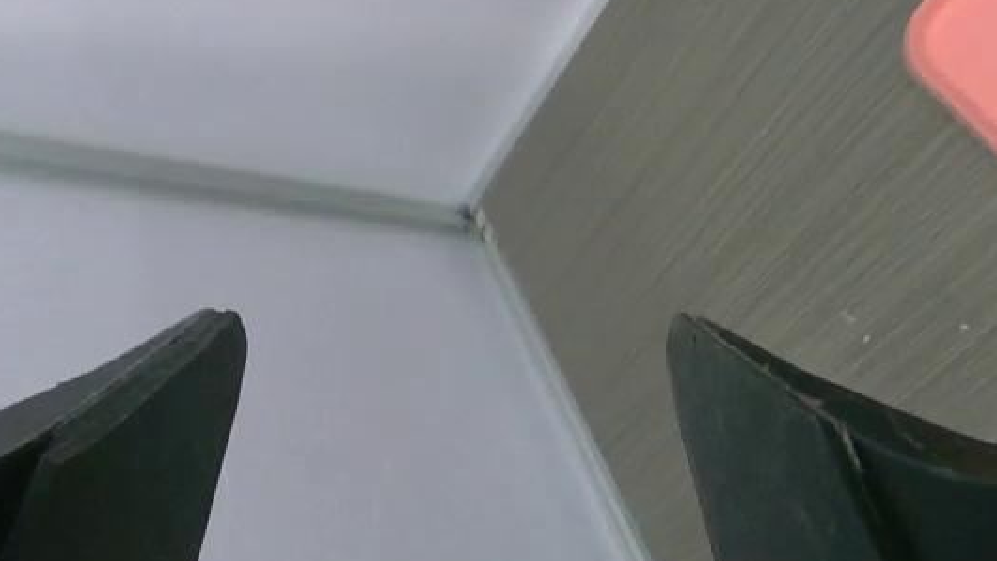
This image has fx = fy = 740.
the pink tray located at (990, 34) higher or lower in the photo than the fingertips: higher
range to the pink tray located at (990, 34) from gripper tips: 41.8 centimetres
